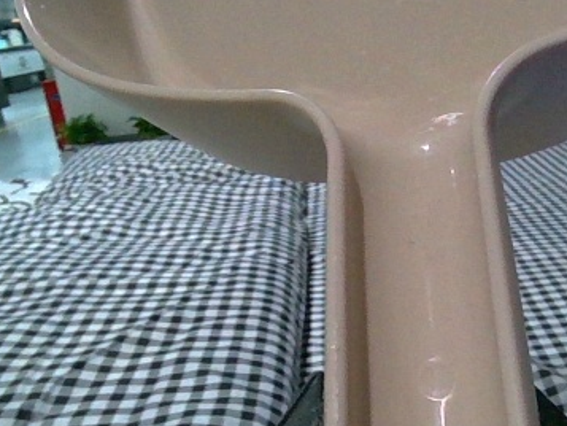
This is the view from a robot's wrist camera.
quick q: the beige dustpan at x=412, y=15 farther from cam than pixel x=366, y=299? Answer yes or no. Yes.
